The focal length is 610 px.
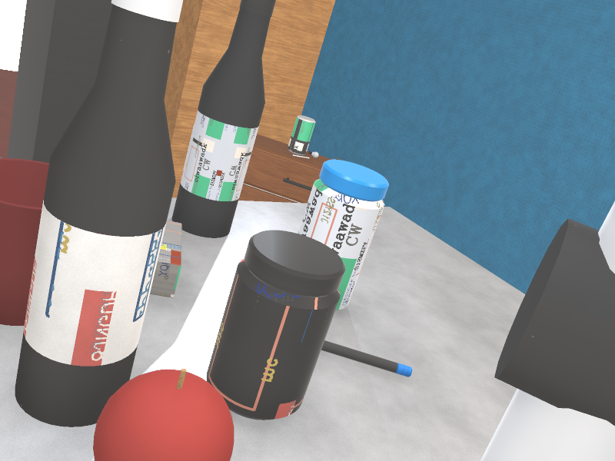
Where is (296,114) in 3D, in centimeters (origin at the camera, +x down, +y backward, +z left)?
(-53.4, -278.9, 5.1)

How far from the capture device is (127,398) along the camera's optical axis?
0.911 ft

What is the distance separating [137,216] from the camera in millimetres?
287

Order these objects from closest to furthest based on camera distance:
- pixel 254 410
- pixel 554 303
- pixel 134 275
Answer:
pixel 554 303 < pixel 134 275 < pixel 254 410

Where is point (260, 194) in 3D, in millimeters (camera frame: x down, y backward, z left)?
(-120, -2049, 159)

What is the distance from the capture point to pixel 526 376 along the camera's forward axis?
9.22 inches

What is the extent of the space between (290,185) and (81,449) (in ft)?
5.67

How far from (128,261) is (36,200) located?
0.531ft

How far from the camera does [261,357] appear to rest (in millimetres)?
351

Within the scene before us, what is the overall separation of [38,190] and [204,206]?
0.618ft

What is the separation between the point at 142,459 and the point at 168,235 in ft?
0.87

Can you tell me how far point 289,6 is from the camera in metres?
2.51

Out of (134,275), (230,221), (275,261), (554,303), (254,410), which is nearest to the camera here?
(554,303)

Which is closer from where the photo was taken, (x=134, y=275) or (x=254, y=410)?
(x=134, y=275)

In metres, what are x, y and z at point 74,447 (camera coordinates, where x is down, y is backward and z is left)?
(0.112, -0.313, 0.120)

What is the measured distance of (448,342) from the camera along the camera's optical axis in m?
0.55

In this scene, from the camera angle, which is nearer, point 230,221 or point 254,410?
point 254,410

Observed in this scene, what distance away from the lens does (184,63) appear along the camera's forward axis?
2401 mm

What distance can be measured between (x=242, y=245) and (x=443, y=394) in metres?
0.25

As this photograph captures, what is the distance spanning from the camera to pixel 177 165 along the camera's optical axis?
8.388 ft

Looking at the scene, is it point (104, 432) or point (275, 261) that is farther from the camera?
point (275, 261)

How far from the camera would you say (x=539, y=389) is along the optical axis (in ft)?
0.78

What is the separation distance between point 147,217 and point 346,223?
0.740 feet
